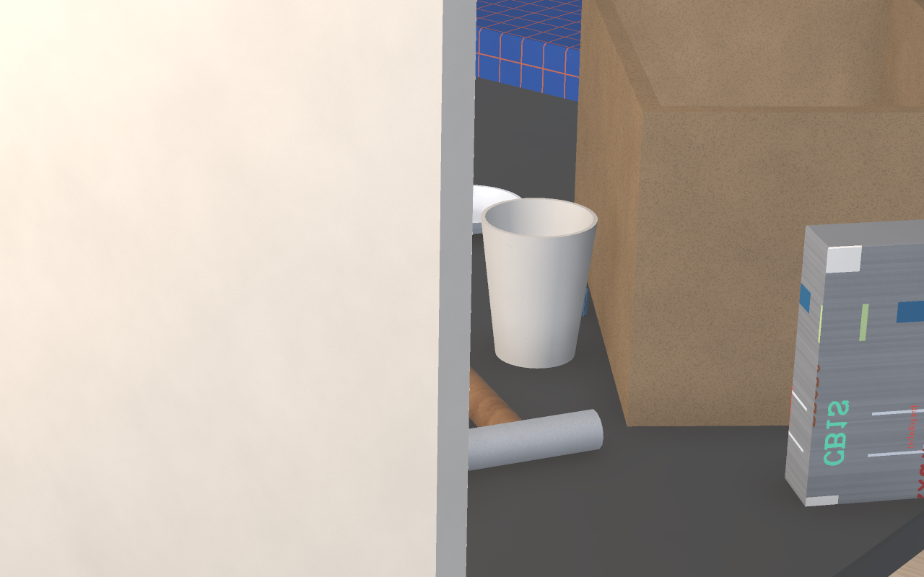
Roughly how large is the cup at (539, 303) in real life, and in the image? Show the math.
True size ≈ 12.5 cm
Edges: (539, 197), (539, 368)
Size in the image = 368 - 197 = 171 px
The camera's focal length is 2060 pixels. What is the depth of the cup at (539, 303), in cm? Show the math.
Distance = focal length * true size / size in the image = 2060 * 12.5 / 171 = 150.6 cm
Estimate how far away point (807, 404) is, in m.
1.265
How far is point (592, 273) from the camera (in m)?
1.592
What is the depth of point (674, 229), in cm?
133.2
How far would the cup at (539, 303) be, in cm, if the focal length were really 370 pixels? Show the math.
Distance = focal length * true size / size in the image = 370 * 12.5 / 171 = 27.0 cm
